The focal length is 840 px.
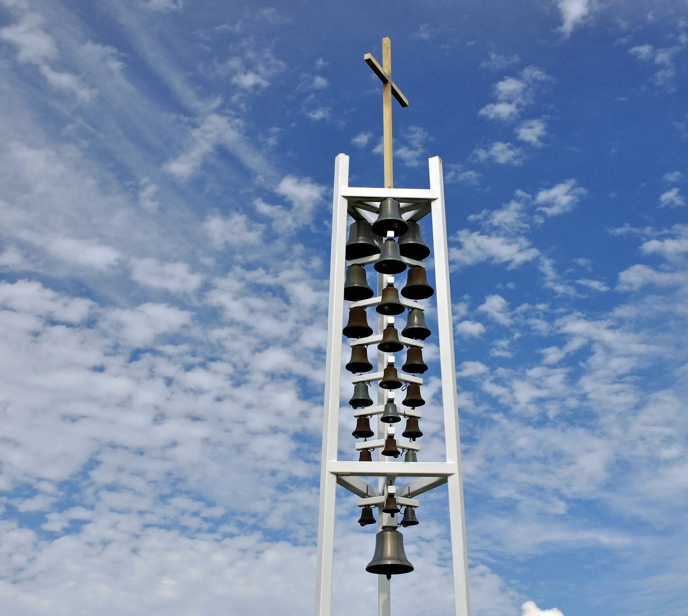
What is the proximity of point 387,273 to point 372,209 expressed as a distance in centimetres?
119

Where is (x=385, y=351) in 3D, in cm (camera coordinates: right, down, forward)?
(73, 77, 1502)

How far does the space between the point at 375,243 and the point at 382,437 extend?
365cm

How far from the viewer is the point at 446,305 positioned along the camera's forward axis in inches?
554

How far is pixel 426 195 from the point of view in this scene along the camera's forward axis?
14695mm

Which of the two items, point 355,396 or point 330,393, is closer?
point 330,393

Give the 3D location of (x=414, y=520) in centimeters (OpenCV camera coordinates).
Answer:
(122, 371, 1471)

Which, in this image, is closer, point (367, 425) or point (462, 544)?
point (462, 544)

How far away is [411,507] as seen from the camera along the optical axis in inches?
583

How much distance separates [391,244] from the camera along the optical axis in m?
14.6

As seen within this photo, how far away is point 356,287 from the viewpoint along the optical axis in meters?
15.2

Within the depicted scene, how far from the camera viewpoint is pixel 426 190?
14.8m

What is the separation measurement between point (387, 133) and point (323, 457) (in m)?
6.44

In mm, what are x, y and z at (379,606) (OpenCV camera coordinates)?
(633, 5392, 15227)

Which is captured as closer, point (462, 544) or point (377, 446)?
point (462, 544)

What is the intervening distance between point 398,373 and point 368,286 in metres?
1.69

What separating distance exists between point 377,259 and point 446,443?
12.8ft

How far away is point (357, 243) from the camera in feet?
49.2

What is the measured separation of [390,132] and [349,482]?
262 inches

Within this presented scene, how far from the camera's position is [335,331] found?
1383cm

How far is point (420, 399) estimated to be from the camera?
15594 millimetres
